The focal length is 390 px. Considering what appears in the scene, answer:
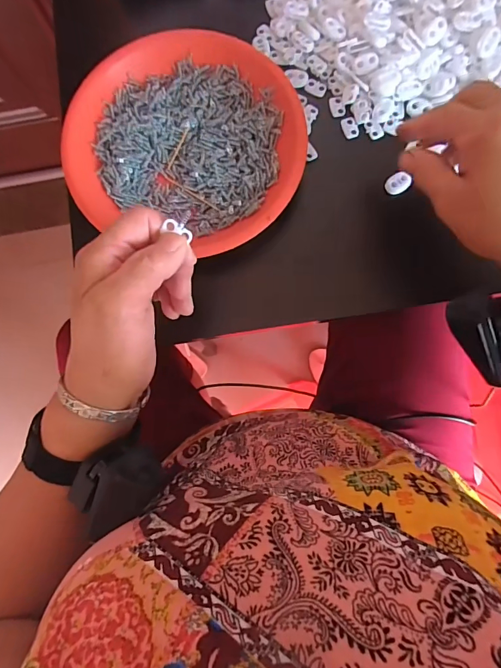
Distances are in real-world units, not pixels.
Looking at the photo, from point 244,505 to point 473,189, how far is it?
230mm

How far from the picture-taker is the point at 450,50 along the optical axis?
329 mm

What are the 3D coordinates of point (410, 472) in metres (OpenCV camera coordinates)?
(0.094, 0.082, 0.231)

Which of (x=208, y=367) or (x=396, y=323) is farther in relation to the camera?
(x=208, y=367)

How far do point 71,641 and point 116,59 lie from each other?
0.40 metres

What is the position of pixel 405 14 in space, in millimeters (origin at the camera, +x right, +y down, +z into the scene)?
(131, -269, 331)

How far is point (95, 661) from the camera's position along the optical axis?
164 mm

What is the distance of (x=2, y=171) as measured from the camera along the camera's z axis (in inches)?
53.16

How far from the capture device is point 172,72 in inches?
13.45

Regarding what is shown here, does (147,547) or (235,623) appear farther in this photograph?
(147,547)

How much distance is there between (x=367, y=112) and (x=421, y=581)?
34.5 centimetres

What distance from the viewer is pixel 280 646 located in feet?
0.52

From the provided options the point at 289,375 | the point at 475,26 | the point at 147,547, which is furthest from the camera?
the point at 289,375

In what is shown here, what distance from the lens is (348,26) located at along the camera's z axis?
338 mm

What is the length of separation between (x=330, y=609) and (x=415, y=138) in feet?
0.94

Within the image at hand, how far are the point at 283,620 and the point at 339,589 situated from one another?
0.03 metres

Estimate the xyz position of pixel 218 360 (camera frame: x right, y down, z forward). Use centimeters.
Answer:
(-8.7, 7.1, 105.7)

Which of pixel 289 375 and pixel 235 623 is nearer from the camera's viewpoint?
pixel 235 623

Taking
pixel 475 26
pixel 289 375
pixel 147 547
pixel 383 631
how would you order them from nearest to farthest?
pixel 383 631, pixel 147 547, pixel 475 26, pixel 289 375

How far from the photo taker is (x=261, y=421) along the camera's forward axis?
351mm

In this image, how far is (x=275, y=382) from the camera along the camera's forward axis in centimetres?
103.0

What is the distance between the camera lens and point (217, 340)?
105.8 centimetres

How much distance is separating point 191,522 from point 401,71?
1.245 ft
